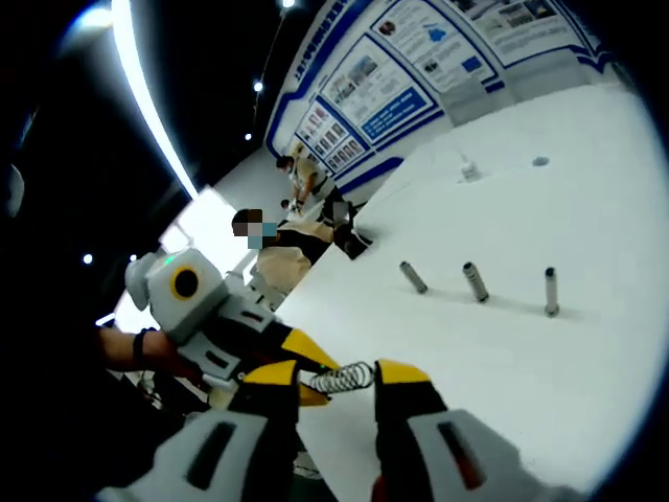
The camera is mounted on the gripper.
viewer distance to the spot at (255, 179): 420.0 centimeters
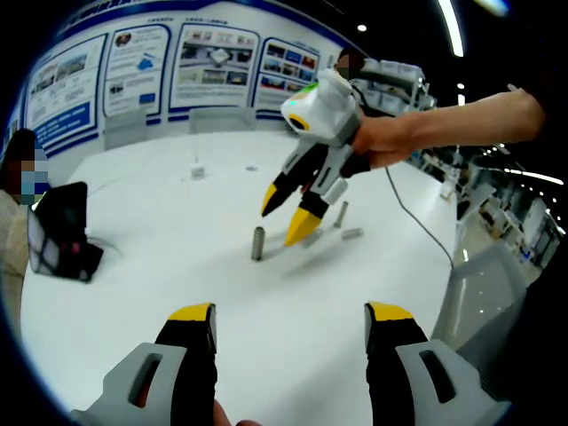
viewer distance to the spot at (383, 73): 166.9 centimeters
